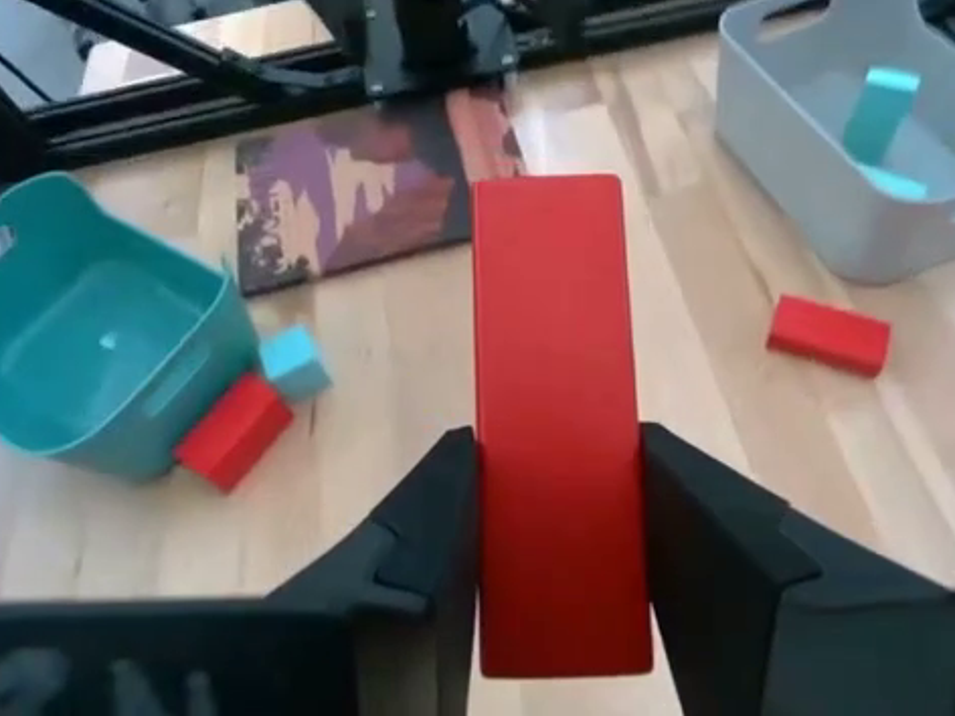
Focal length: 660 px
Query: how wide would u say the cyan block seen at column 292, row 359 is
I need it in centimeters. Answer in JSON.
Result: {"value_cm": 3.2}
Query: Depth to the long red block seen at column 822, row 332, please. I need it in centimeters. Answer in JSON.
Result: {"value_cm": 36.8}
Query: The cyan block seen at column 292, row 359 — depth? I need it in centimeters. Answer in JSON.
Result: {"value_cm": 38.7}
